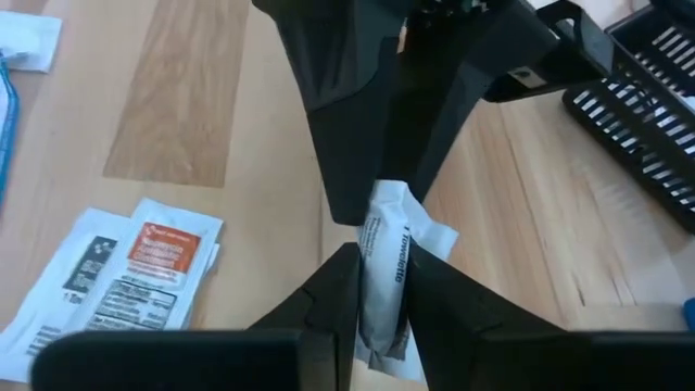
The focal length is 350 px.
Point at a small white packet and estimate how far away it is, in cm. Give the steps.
Position in the image: (141, 297)
Edges: (112, 256), (191, 303)
Size in the image = sqrt((191 - 112)^2 + (303 - 256)^2) = 92 px
Actual size: about 3.2 cm
Depth = focal length * actual size / size in the image = 350 * 3.2 / 92 = 12.2 cm
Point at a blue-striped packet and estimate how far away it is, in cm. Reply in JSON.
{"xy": [11, 131], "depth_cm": 13.1}
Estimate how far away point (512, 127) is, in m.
0.219
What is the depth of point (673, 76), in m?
0.261
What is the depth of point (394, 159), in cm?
10.9
